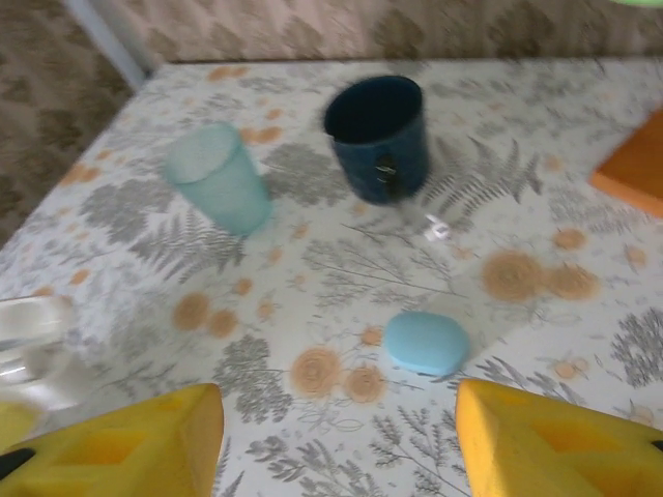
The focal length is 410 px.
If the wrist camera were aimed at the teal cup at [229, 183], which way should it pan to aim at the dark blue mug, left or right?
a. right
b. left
a
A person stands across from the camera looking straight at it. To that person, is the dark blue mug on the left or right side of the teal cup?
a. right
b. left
b
